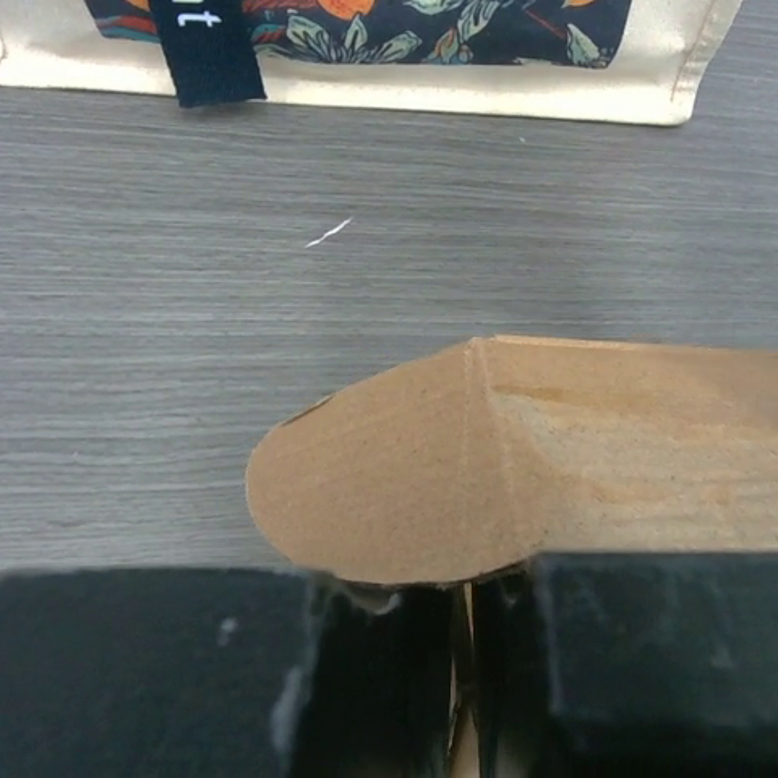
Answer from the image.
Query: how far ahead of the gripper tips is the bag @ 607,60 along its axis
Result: 0.24m
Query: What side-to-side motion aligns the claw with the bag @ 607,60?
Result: right 0.07m
